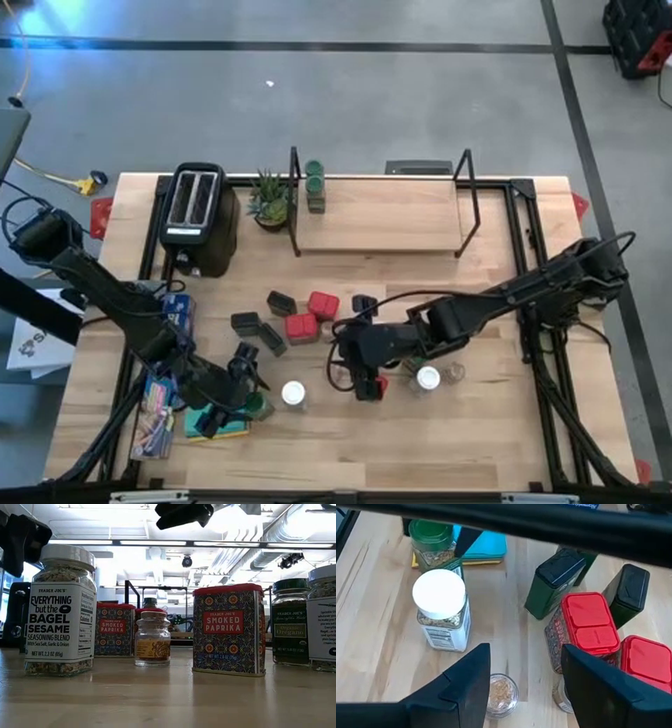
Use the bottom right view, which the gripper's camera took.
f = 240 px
### how to center the jaws on the tiny jar near (501, 694)? left or right, up or down, how much
(Unit: mm) Reply in plain English.
Shift 13 millimetres to the left and 91 millimetres down.

### In this picture, how far from the camera is the tiny jar near (501, 694)? (Unit: mm) Reply in plain English.
Its depth is about 217 millimetres.

